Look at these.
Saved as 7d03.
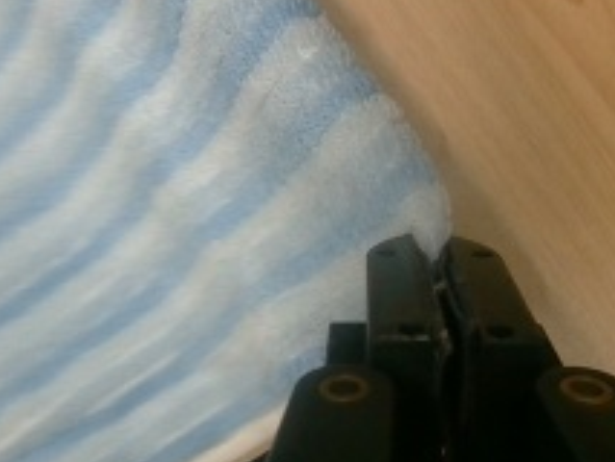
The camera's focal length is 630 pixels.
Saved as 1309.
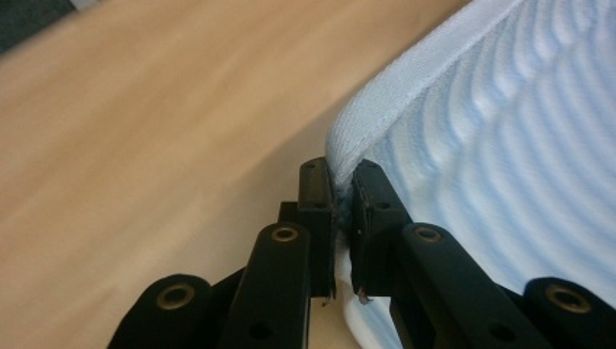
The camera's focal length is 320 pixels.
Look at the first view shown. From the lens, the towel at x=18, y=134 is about 17.9 centimetres away.
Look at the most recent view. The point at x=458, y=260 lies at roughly 6.3 centimetres from the camera.
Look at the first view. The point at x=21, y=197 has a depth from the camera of 17.6 centimetres.
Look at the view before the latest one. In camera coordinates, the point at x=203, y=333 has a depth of 17.1 centimetres.
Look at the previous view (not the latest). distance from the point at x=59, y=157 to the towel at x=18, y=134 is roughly 1.3 centimetres
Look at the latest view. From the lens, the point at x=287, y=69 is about 23.1 centimetres away.
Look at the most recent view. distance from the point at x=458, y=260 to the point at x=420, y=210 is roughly 12.6 centimetres
